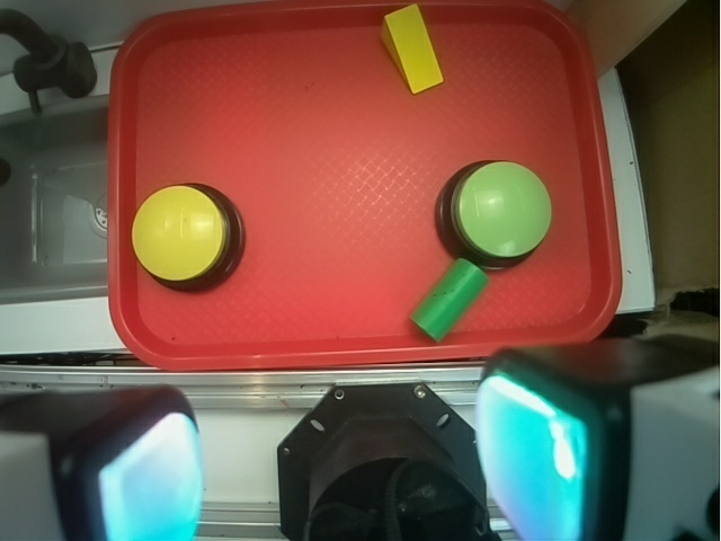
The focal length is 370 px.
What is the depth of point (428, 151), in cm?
31.0
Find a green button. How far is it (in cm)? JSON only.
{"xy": [501, 210], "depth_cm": 27.2}
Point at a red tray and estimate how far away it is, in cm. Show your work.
Location: (317, 148)
Opposite edges: (109, 189), (610, 175)
Size in pixels = sqrt((610 - 109)^2 + (189 - 175)^2) = 501 px
True size: about 41.3 cm
Distance from the camera = focal length * true size / size in pixels = 370 * 41.3 / 501 = 30.5 cm
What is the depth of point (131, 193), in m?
0.30
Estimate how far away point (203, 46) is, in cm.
31.8
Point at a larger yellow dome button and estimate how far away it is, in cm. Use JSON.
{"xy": [181, 233], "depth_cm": 27.3}
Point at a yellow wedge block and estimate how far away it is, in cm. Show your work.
Location: (414, 47)
Opposite edges: (392, 58), (431, 42)
Size in pixels = sqrt((431 - 392)^2 + (58 - 42)^2) = 42 px
True size: about 3.5 cm
Distance from the camera = focal length * true size / size in pixels = 370 * 3.5 / 42 = 30.8 cm
